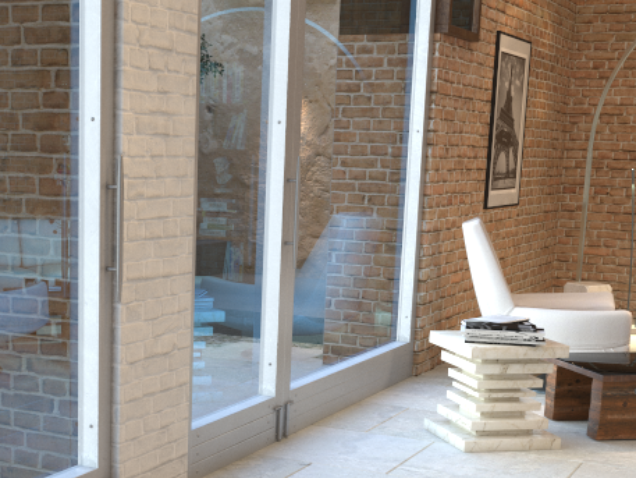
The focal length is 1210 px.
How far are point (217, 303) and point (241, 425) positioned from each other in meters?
0.58

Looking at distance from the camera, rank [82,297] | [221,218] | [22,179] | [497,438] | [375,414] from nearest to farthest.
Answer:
[22,179], [82,297], [221,218], [497,438], [375,414]

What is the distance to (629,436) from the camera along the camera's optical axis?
611 cm

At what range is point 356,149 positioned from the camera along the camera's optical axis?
21.7 feet

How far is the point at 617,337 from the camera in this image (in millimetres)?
6939

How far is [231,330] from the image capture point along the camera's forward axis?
536cm

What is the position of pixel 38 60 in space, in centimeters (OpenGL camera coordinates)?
(-90, 57, -394)

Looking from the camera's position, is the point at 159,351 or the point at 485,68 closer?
the point at 159,351

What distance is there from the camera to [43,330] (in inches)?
158

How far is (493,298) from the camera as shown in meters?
7.20

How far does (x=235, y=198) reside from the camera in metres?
5.32

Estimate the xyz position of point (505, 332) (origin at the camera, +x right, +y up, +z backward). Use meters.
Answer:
(0.87, -0.44, -5.75)

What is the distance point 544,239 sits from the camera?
10597 millimetres

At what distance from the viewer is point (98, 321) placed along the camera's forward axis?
13.9 feet

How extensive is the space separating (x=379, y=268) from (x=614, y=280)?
14.3 ft

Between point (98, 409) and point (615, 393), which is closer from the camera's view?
point (98, 409)

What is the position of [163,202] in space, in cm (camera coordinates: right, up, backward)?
(-57, 13, -454)

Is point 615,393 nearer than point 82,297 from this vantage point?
No

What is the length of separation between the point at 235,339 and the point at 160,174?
3.75 ft

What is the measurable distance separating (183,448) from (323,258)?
5.82 ft

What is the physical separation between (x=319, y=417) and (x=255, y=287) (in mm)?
1010

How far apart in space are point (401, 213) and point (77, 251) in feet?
11.4

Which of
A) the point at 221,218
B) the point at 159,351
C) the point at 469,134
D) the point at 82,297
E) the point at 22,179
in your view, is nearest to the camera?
the point at 22,179
